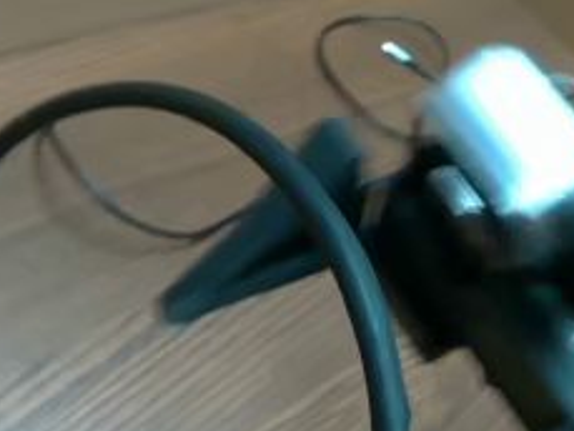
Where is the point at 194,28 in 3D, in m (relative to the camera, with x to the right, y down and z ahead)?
(-0.085, -0.178, 0.809)

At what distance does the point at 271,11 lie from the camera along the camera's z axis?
0.869m

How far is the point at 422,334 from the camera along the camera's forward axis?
0.271m

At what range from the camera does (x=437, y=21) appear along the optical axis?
966 mm

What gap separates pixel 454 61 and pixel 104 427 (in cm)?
58.9

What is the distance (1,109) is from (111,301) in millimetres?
190

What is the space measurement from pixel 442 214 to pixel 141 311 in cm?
38.1

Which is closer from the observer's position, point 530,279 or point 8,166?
point 530,279

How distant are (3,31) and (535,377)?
0.593 meters

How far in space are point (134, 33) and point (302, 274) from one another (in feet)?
1.788

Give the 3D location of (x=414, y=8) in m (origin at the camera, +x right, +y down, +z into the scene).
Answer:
(0.153, -0.245, 0.965)

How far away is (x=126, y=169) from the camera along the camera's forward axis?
26.43 inches

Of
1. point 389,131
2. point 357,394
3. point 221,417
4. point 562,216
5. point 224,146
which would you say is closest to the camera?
point 562,216

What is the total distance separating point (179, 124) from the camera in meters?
0.722

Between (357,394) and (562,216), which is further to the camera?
(357,394)

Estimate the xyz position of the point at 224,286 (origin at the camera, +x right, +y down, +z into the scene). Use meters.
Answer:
(-0.018, 0.022, 0.255)

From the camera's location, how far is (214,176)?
0.696 m

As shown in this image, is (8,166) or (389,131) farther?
(389,131)

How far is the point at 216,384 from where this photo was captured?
1.881 ft

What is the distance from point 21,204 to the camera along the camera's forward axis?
619mm

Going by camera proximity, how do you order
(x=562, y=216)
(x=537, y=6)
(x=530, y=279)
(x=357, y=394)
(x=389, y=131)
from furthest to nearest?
(x=537, y=6), (x=389, y=131), (x=357, y=394), (x=530, y=279), (x=562, y=216)

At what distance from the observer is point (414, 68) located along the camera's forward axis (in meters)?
0.889

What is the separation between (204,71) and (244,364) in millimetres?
306
